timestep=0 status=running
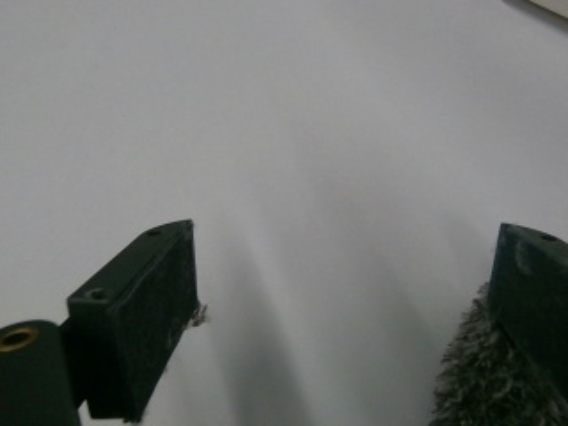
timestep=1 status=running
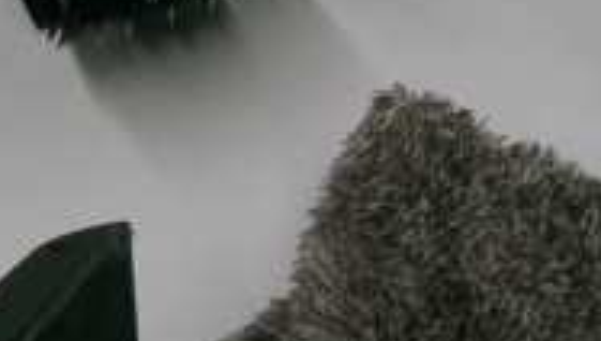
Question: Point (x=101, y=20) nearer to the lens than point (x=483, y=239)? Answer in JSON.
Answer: {"estimate": false}

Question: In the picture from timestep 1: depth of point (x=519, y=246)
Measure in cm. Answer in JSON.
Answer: {"estimate_cm": 14.5}

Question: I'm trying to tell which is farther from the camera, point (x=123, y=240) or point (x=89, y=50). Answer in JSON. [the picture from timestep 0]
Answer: {"estimate": "point (x=89, y=50)"}

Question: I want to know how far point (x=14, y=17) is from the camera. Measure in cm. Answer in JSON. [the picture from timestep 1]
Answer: {"estimate_cm": 22.4}

